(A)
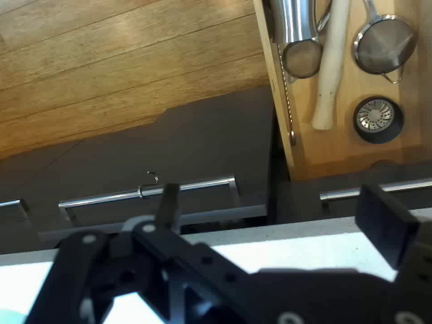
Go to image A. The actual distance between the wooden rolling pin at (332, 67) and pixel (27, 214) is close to 67.5 cm.
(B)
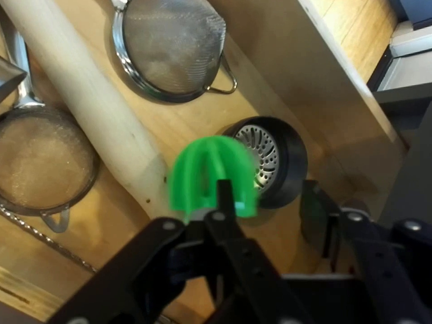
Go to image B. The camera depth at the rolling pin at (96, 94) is 20.9 cm.
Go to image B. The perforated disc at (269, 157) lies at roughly 31.7 cm from the camera.
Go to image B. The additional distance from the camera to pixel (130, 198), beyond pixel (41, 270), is 8.0 cm.
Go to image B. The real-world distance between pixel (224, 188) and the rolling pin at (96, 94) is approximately 11.3 cm.
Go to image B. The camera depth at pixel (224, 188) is 15.1 cm.
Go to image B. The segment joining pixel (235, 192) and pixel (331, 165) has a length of 23.6 cm.
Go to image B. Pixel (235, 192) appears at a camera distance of 17.7 cm.
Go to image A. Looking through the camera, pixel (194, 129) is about 86.2 cm away.
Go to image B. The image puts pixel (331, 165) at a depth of 38.0 cm.
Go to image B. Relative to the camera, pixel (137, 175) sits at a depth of 22.4 cm.
